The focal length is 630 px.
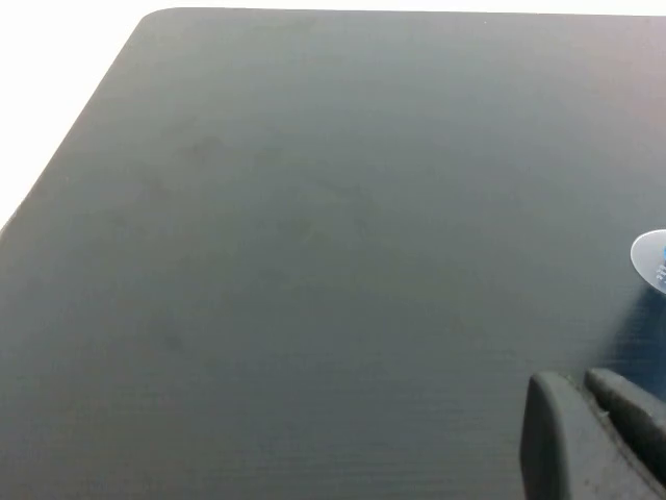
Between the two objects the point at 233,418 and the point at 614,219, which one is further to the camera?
the point at 614,219

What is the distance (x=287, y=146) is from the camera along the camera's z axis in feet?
1.23

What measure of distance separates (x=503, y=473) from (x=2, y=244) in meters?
0.24

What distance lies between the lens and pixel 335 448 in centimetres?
21.4

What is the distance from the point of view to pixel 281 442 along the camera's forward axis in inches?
8.48

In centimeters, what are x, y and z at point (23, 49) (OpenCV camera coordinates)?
(-24.8, -16.5, 50.7)

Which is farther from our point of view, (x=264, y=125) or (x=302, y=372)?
(x=264, y=125)

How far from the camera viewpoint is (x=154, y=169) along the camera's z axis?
351 millimetres

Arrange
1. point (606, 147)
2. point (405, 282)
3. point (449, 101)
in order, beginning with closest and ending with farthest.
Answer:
point (405, 282), point (606, 147), point (449, 101)

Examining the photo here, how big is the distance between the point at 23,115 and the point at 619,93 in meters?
0.41

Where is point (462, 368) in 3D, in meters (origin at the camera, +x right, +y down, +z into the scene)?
(0.049, 0.043, 0.243)

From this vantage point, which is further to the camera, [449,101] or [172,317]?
[449,101]

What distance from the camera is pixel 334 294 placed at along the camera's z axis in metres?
0.27

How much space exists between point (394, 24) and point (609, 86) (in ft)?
0.61

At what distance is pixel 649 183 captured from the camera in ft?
1.14

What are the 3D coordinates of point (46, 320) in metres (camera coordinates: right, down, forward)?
(-0.118, 0.026, 0.259)

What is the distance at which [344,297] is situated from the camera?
272mm

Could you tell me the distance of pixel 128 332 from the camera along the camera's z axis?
25.5cm

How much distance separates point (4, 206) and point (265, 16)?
0.29 meters

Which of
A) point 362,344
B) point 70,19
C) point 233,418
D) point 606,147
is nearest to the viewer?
point 233,418

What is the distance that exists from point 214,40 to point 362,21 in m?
0.13

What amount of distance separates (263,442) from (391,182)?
17.4 centimetres

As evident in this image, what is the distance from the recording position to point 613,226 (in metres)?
0.32
